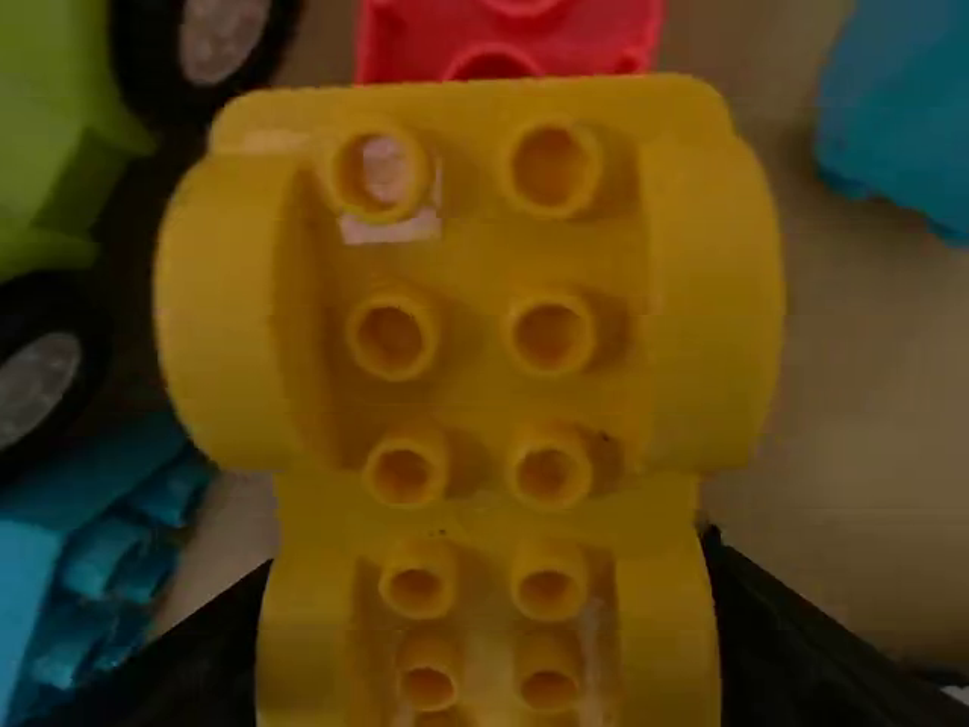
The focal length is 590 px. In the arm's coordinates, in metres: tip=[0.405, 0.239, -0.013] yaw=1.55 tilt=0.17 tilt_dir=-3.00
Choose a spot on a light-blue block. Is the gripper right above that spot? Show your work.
Light-blue block: at (76, 562)
Where the gripper would land: (500, 583)
Gap right in the image ≈ -0.053 m
Gap up in the image ≈ 0.015 m
Image right, in the arm's axes = (cos(yaw), sin(yaw)) = (cos(1.55), sin(1.55)) = (0.021, 1.000)
Image up, in the arm's axes = (-sin(yaw), cos(yaw)) = (-1.000, 0.021)
Move = gap right * image right + gap up * image up = -0.053 * (0.021, 1.000) + 0.015 * (-1.000, 0.021) = (-0.016, -0.053) m
Target = tip + move = (0.405, 0.239) + (-0.016, -0.053) = (0.389, 0.186) m
Distance to move = sqrt((-0.016)^2 + (-0.053)^2) = 0.055 m
Lined up (within 0.02 m)? 0.055 >= 0.02, so no
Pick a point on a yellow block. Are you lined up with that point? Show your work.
Yellow block: at (471, 303)
Where the gripper would land: (500, 583)
Gap right in the image ≈ -0.003 m
Gap up in the image ≈ 0.049 m
Image right, in the arm's axes = (cos(yaw), sin(yaw)) = (cos(1.55), sin(1.55)) = (0.021, 1.000)
Image up, in the arm's axes = (-sin(yaw), cos(yaw)) = (-1.000, 0.021)
Move = gap right * image right + gap up * image up = -0.003 * (0.021, 1.000) + 0.049 * (-1.000, 0.021) = (-0.049, -0.002) m
Target = tip + move = (0.405, 0.239) + (-0.049, -0.002) = (0.356, 0.237) m
Distance to move = sqrt((-0.049)^2 + (-0.002)^2) = 0.049 m
Lined up (within 0.02 m)? 0.049 >= 0.02, so no
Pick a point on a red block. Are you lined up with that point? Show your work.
Red block: at (507, 31)
Where the gripper would land: (500, 583)
Gap right in the image ≈ 0.001 m
Gap up in the image ≈ 0.077 m
Image right, in the arm's axes = (cos(yaw), sin(yaw)) = (cos(1.55), sin(1.55)) = (0.021, 1.000)
Image up, in the arm's axes = (-sin(yaw), cos(yaw)) = (-1.000, 0.021)
Move = gap right * image right + gap up * image up = 0.001 * (0.021, 1.000) + 0.077 * (-1.000, 0.021) = (-0.077, 0.003) m
Target = tip + move = (0.405, 0.239) + (-0.077, 0.003) = (0.328, 0.242) m
Distance to move = sqrt((-0.077)^2 + 0.003^2) = 0.077 m
Lined up (within 0.02 m)? 0.077 >= 0.02, so no
